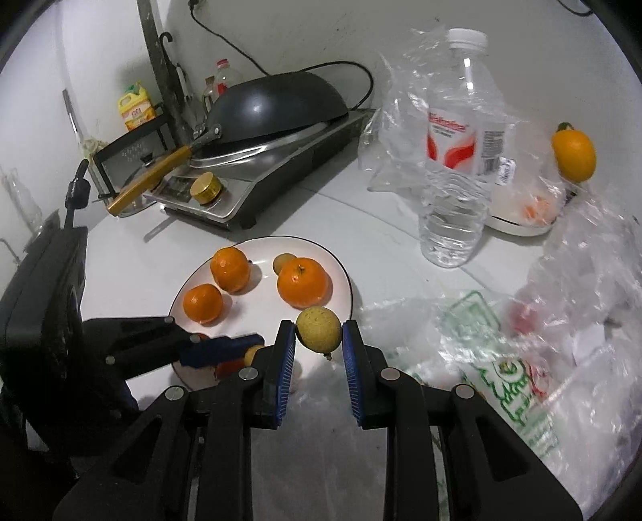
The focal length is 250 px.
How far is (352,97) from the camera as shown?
487mm

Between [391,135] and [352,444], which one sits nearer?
[352,444]

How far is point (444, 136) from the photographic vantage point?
0.154 metres

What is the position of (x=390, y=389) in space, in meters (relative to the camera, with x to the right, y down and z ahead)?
(0.024, 0.042, 0.071)

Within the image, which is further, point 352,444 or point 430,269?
point 430,269

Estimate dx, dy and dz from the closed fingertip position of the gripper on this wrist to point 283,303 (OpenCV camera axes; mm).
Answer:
(-33, 3, 100)

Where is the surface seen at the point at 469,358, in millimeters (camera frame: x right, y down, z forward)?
(122, 77, 160)

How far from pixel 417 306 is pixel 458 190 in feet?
0.330

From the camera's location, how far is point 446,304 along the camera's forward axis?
182mm

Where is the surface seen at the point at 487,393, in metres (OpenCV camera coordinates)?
(0.133, 0.103, 0.138)

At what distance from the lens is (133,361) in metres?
0.110

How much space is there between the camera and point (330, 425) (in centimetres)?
15.1

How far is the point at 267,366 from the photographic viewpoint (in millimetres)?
84

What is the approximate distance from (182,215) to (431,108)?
441mm

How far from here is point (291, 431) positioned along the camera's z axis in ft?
0.489

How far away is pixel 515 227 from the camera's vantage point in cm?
21.6

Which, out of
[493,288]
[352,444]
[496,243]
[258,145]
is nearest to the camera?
[352,444]

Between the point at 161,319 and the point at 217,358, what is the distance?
0.051 meters

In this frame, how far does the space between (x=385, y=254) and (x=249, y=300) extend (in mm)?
151

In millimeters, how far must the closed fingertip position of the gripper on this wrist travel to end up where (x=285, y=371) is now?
46

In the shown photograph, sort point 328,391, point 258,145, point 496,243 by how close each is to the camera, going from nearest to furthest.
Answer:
1. point 328,391
2. point 496,243
3. point 258,145

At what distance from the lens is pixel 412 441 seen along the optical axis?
49 mm

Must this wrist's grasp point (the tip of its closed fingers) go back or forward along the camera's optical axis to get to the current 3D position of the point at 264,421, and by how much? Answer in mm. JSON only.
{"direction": "back", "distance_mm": 64}

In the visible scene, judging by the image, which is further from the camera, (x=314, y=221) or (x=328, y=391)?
(x=314, y=221)

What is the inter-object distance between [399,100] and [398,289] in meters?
0.217

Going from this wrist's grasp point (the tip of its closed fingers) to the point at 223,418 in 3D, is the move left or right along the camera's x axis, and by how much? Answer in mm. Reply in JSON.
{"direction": "left", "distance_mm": 28}

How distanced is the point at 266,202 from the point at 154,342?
264 millimetres
